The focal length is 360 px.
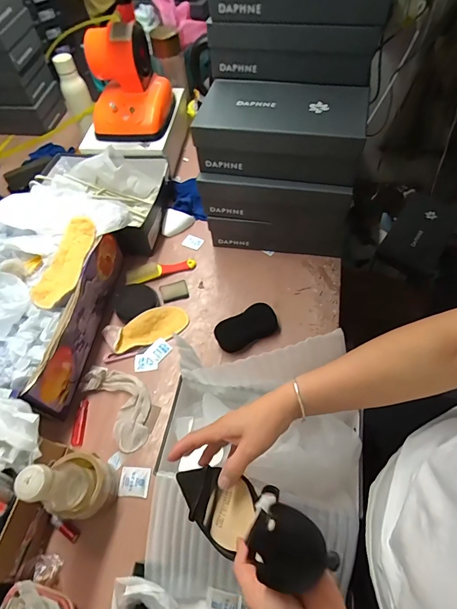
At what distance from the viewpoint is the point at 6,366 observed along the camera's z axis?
0.59m

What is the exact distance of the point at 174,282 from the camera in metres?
0.82

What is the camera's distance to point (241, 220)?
78.4 cm

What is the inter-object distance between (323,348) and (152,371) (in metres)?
0.39

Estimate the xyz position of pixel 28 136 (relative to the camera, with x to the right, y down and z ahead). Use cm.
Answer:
(-63.9, -53.7, 116.0)

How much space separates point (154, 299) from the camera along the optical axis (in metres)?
0.78

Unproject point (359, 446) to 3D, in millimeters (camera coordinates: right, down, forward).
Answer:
(191, 206, 529)

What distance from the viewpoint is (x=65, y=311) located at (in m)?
0.63

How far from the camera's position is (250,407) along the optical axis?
0.43 metres

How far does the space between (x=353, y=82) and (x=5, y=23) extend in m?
0.90

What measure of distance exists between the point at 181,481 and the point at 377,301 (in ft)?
3.52

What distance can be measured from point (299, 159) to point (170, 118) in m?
0.50

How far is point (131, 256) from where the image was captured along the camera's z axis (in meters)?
0.84

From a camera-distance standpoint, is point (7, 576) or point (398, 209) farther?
point (398, 209)

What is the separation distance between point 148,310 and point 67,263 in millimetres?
179

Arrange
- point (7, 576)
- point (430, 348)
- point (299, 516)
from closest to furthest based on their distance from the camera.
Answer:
point (299, 516)
point (430, 348)
point (7, 576)

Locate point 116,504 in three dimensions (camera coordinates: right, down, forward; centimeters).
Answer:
(-18.5, 33.2, 60.0)

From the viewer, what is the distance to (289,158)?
2.094ft

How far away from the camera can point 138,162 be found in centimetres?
91.3

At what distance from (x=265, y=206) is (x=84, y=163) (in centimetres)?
49.3

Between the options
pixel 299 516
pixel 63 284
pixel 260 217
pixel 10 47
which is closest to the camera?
pixel 299 516

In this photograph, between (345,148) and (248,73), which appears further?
(248,73)

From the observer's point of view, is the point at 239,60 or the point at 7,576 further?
the point at 239,60
